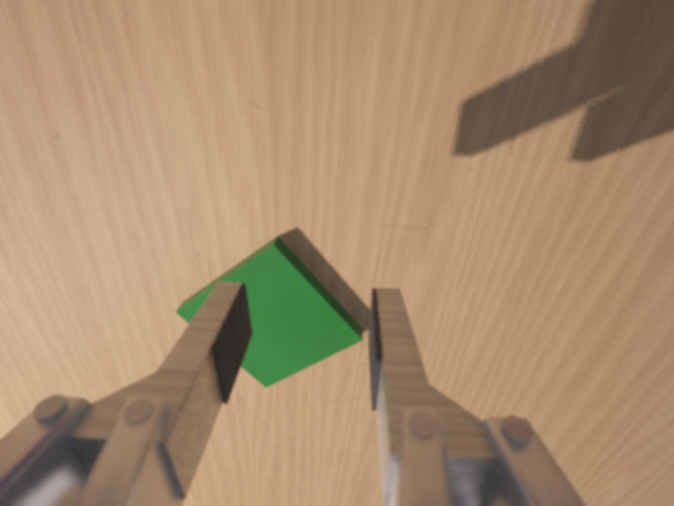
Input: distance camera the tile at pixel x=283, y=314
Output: approximately 17.1cm
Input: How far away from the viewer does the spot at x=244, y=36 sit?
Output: approximately 12.0cm
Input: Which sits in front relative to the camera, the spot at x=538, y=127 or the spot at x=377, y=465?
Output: the spot at x=538, y=127
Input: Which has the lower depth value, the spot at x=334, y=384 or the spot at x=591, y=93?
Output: the spot at x=591, y=93
